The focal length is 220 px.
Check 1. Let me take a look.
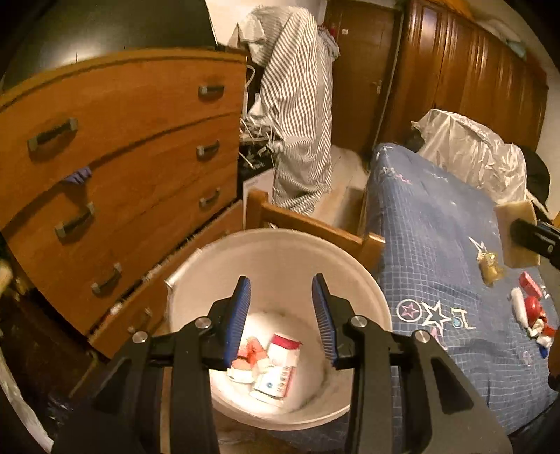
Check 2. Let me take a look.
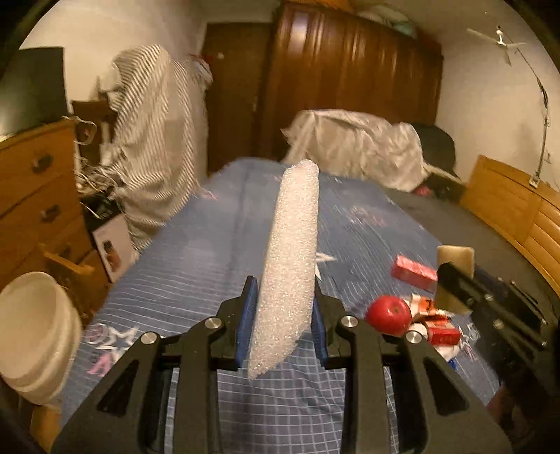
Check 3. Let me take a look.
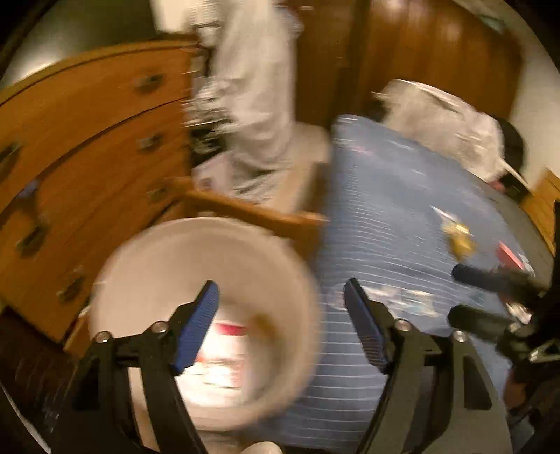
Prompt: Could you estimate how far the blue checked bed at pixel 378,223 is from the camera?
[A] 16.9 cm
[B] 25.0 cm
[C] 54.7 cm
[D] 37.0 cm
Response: [D]

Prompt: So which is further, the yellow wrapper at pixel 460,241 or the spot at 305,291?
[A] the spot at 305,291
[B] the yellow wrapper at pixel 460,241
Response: [B]

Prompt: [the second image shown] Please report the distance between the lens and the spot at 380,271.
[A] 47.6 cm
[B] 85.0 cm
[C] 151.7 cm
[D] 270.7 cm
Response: [A]

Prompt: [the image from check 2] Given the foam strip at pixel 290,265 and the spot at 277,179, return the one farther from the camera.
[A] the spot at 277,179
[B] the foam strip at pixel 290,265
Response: [A]

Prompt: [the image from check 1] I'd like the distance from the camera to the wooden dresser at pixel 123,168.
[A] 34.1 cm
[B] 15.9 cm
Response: [A]

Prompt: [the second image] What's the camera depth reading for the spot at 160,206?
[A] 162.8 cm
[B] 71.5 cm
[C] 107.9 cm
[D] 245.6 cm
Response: [C]

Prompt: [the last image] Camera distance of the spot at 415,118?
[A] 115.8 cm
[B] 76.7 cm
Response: [A]

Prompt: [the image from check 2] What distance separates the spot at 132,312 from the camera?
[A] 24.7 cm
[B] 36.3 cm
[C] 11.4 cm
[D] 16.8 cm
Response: [A]

